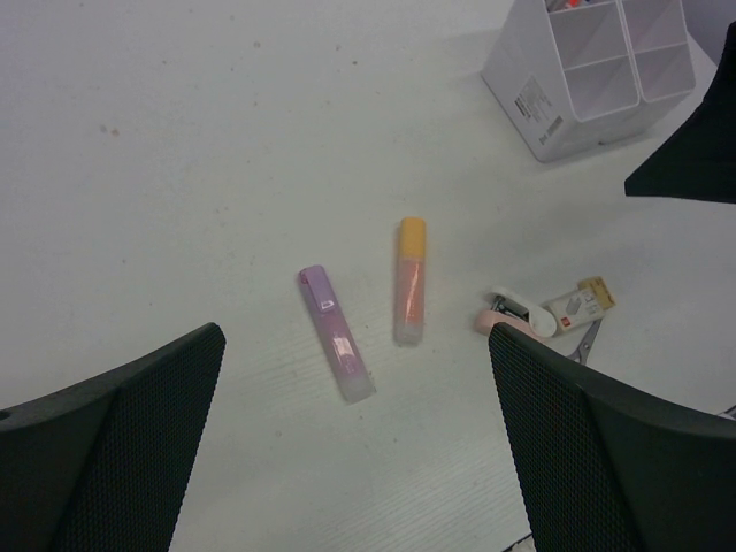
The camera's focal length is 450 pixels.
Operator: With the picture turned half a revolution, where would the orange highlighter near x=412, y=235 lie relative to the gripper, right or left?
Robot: Left
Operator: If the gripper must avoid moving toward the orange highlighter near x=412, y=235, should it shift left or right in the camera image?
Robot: Left
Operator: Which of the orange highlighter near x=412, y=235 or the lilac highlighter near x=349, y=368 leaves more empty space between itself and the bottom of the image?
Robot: The orange highlighter
